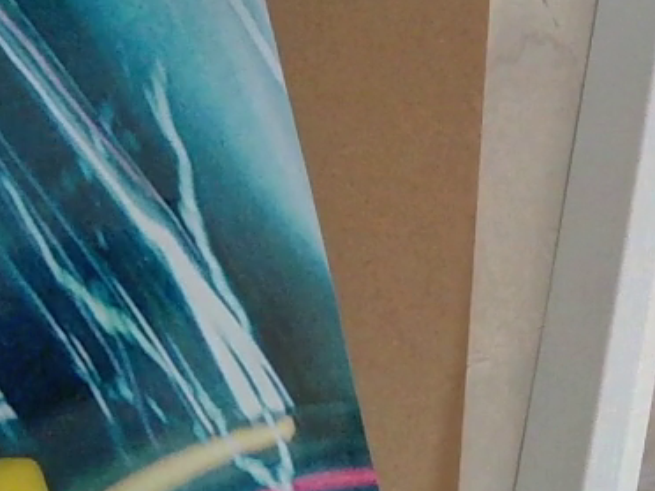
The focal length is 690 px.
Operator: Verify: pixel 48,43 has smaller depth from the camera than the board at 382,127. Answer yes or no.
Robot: yes
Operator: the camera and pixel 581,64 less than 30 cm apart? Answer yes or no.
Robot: yes
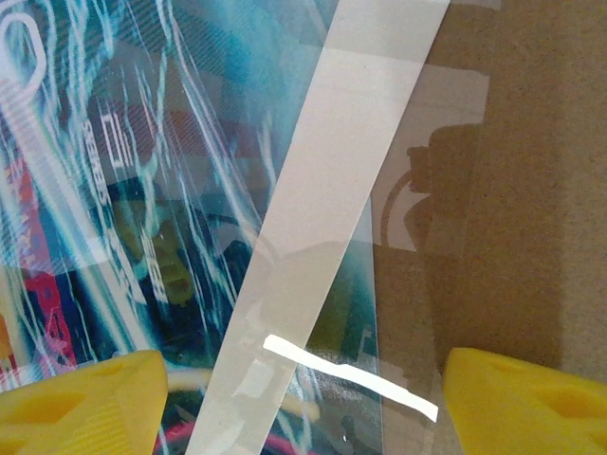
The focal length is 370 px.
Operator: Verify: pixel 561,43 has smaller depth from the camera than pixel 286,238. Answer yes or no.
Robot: yes
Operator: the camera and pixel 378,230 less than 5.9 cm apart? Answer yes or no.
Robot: no
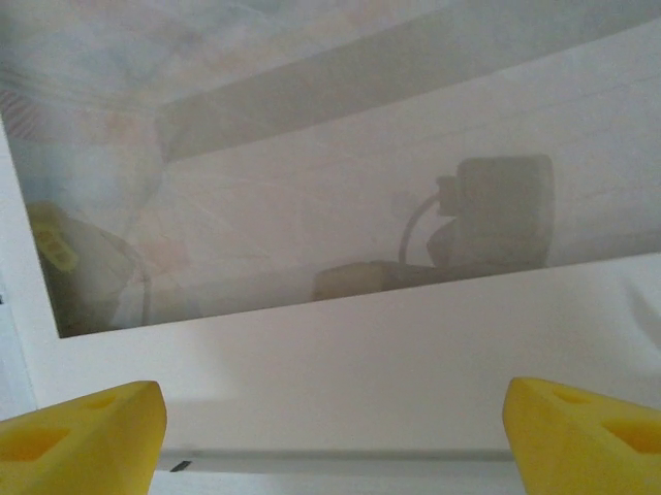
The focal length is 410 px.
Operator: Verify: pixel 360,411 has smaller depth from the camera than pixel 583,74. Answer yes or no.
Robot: no
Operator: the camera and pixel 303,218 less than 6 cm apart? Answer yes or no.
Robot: no
